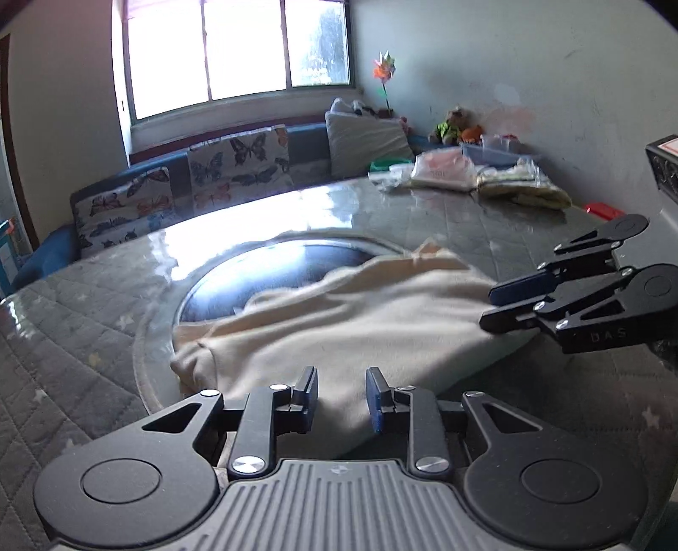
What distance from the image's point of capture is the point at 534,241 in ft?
1.214

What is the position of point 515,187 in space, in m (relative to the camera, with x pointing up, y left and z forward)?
(0.204, -0.322, 0.492)

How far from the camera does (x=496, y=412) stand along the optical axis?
0.082 m

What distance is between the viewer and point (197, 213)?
1.585 m

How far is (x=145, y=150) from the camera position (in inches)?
63.91

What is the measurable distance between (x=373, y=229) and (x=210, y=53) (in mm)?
2719

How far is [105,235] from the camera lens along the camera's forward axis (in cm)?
125.5

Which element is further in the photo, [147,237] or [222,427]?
[147,237]

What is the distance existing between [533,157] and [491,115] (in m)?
0.485

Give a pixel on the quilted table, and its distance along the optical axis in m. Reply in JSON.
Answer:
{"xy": [466, 221], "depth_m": 0.433}

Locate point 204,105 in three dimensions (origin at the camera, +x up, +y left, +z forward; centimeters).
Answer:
(155.4, 110.6, 202.5)

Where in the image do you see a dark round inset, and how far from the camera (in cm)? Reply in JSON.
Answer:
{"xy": [271, 271], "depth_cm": 34.6}

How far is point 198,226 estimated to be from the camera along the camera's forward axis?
49.2cm

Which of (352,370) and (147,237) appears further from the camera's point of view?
(147,237)

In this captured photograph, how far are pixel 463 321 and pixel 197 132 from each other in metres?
2.559

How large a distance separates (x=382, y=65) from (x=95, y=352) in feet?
8.183

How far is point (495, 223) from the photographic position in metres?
0.424

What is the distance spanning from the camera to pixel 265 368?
0.193m

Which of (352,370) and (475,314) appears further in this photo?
(475,314)
